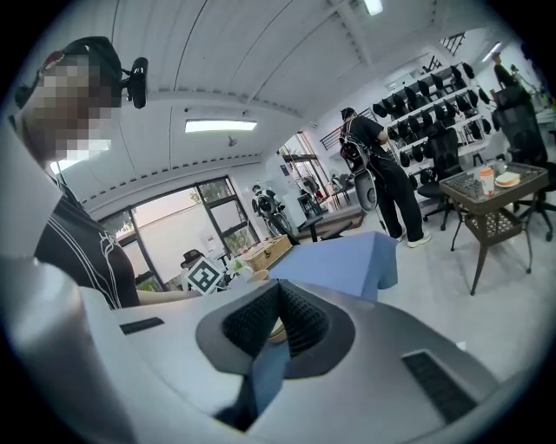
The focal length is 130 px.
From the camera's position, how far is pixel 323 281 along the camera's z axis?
393 mm

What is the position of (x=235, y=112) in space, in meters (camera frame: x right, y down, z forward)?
(-0.810, -1.939, 1.946)

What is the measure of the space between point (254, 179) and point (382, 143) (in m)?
3.570

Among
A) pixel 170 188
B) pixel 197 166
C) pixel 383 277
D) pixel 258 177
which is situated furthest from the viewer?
pixel 258 177

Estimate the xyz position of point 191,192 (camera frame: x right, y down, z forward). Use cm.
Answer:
(-231.9, -68.2, 302.0)

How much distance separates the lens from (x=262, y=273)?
587 millimetres

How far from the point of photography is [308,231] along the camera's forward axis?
3587 mm

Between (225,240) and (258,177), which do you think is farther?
(258,177)

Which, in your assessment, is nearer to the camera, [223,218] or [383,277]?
[383,277]

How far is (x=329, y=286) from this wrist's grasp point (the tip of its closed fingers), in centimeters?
33.0

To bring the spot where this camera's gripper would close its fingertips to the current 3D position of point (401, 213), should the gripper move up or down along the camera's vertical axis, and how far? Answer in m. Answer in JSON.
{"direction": "up", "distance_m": 0.102}

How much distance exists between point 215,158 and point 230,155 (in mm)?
466

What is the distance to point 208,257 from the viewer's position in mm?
2456

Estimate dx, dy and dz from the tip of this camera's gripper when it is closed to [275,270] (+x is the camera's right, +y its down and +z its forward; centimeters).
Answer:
(-1.5, 21.8, 53.6)

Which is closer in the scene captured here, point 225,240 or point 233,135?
point 233,135

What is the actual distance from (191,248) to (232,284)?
2727 millimetres

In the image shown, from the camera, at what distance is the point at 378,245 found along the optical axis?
43.4 centimetres

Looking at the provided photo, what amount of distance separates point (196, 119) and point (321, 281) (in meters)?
2.260

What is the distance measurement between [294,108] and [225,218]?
10.923 feet

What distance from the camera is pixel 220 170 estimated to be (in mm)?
3502

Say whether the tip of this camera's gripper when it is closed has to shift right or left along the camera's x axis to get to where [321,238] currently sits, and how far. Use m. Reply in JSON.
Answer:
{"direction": "right", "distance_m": 0.297}

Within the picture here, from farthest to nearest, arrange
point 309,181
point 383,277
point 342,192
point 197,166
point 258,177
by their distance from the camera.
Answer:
point 309,181, point 258,177, point 342,192, point 197,166, point 383,277

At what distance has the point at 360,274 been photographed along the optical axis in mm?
331

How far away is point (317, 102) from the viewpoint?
2.583 meters

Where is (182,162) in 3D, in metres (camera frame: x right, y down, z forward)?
(-2.264, -1.295, 2.508)

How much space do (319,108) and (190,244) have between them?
4.774 metres

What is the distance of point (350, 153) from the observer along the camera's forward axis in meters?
1.245
